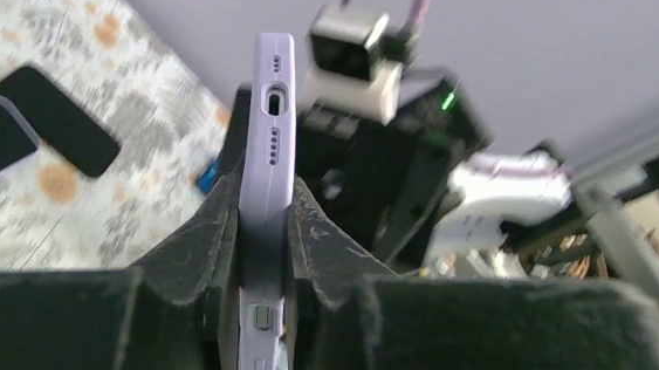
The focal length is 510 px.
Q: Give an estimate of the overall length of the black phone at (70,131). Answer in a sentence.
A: That's around 15 centimeters.
